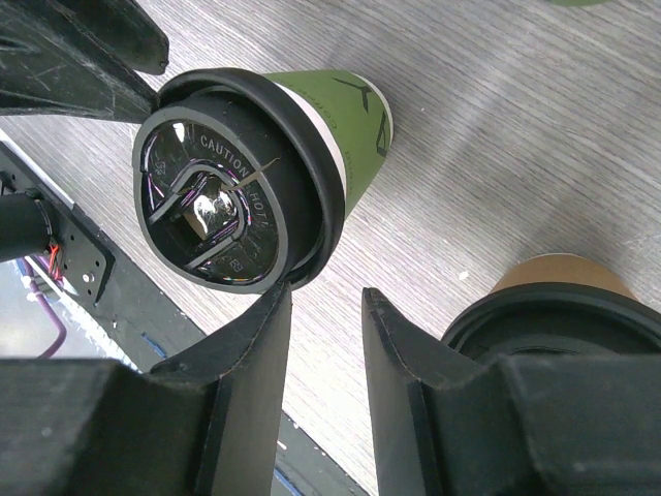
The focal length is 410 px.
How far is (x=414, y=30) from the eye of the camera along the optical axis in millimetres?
213

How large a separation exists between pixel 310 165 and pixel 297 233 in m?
0.022

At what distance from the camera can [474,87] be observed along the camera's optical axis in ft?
0.679

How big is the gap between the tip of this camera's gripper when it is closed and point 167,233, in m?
0.066

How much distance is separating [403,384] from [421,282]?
189mm

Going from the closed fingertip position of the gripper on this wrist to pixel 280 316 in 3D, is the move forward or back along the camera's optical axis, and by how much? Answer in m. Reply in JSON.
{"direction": "back", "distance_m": 0.034}

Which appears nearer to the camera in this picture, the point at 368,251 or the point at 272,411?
the point at 272,411

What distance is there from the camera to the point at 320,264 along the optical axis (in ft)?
0.469

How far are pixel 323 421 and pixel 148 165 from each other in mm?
244

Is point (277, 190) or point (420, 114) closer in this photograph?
point (277, 190)

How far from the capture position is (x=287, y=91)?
13.5cm

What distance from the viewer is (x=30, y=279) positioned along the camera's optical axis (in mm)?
467

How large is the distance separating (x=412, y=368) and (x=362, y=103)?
5.36 inches

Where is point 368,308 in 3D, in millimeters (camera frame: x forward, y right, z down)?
(120, 11, 18)

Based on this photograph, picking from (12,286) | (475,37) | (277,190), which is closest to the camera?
(277,190)

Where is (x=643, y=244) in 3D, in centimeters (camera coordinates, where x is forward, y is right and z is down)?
(19.1, 14.9, -0.1)

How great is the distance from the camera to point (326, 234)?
0.138 meters

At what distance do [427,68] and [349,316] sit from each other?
0.529 ft

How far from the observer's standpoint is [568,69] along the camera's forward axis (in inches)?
7.35

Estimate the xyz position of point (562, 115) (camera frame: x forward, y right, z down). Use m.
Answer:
(0.192, 0.111, -0.063)

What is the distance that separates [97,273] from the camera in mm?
391

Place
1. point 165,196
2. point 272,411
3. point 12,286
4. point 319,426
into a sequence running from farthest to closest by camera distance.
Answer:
point 12,286, point 319,426, point 165,196, point 272,411

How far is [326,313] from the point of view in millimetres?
287

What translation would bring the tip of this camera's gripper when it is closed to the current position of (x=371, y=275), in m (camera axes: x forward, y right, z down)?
(0.113, 0.028, 0.000)

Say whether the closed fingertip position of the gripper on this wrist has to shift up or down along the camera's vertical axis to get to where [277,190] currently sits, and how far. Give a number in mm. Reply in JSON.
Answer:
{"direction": "up", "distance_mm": 36}

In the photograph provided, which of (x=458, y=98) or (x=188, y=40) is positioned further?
(x=188, y=40)

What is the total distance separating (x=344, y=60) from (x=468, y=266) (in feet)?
0.456
